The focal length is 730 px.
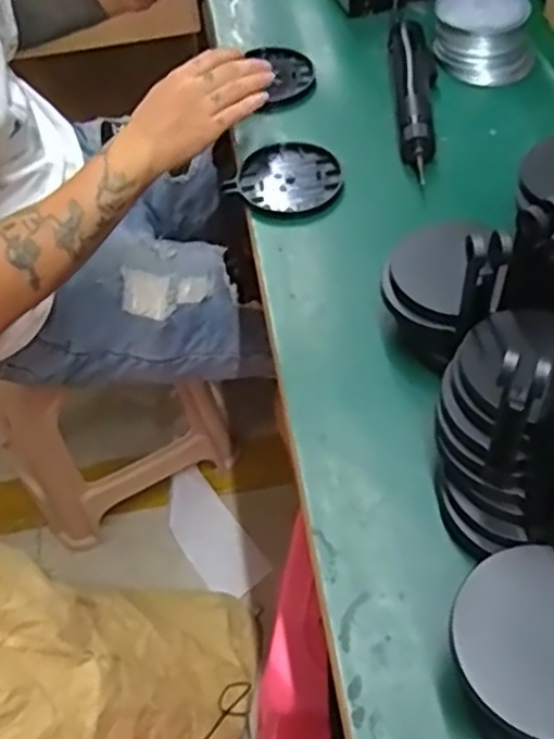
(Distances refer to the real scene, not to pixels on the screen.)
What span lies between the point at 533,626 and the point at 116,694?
1.992 feet

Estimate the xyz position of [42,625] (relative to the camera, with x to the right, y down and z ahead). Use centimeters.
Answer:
(-24.9, 27.3, 77.9)

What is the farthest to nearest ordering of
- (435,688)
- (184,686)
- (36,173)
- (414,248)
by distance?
1. (184,686)
2. (36,173)
3. (414,248)
4. (435,688)

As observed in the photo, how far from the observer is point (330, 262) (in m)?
0.64

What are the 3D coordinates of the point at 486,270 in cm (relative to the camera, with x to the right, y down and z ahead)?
(13.1, -6.2, 45.6)

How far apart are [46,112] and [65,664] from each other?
2.081ft

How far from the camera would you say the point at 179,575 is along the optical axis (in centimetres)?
121.3

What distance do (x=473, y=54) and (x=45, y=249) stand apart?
0.49 meters

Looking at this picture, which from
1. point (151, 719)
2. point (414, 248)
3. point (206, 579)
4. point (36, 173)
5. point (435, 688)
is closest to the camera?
point (435, 688)

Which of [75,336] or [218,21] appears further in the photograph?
[218,21]

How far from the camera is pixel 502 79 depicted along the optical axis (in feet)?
2.56

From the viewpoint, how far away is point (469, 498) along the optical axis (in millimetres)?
470

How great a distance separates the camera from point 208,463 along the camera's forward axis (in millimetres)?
1325

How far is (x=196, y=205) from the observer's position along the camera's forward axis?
1.01m

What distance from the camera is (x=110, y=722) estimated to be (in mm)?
817

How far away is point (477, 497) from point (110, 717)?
568 millimetres

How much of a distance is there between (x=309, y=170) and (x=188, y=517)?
2.498ft

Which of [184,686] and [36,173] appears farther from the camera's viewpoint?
[184,686]

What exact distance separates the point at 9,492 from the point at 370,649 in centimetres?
103.4

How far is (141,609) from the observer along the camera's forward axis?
107.2 cm

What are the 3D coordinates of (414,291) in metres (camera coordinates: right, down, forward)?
(0.104, -0.059, 0.552)

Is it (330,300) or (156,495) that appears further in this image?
(156,495)

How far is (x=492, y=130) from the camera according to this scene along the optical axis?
71.6 cm
